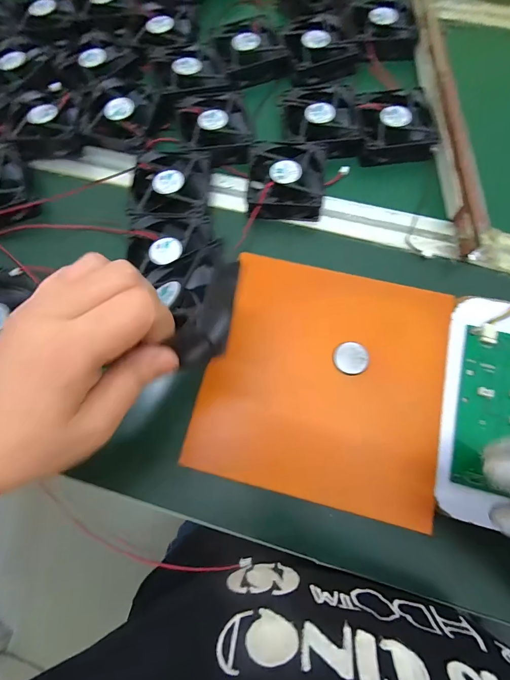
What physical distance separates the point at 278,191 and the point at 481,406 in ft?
0.907

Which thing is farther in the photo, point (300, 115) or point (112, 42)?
point (112, 42)

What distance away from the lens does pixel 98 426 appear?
158 mm

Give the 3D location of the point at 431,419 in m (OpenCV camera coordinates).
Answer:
(0.146, 0.066, 0.280)

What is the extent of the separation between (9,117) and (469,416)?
57.1 cm

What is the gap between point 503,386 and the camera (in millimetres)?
283

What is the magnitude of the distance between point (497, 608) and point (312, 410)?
21.2cm

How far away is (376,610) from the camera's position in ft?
0.679

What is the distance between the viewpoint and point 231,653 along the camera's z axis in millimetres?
173

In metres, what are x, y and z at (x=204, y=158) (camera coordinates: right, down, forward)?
(-0.053, -0.191, 0.357)

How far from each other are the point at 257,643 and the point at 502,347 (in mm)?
286

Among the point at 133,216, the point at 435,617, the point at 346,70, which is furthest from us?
the point at 346,70

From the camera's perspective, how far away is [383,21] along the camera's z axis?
1.351 ft

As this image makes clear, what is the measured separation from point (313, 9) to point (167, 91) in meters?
0.214

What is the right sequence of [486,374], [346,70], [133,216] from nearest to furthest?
[486,374]
[133,216]
[346,70]

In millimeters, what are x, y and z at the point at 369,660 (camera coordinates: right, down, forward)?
(59, 164, 173)

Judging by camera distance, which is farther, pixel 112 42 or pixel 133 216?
pixel 112 42

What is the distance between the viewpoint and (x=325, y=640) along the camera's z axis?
179mm

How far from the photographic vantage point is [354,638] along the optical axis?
18.1cm

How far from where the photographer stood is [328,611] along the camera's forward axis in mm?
196

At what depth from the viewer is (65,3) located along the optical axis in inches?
17.40

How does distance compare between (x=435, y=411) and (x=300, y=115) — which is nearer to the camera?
(x=435, y=411)

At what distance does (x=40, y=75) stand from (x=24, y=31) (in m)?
0.080
